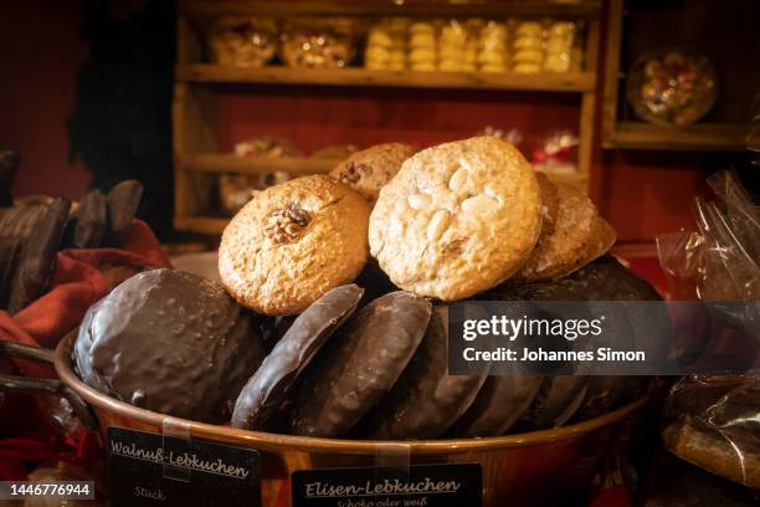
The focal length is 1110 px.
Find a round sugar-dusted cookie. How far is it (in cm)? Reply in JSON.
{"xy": [457, 219], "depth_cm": 63.2}
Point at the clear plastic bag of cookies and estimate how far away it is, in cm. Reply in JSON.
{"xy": [319, 42], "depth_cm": 169.6}
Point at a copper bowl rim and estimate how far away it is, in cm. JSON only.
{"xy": [323, 443], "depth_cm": 56.7}
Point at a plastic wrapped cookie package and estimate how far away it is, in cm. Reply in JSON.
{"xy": [713, 278], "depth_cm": 65.5}
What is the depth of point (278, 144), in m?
1.65
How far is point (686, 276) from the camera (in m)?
0.69
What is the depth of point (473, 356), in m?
0.58
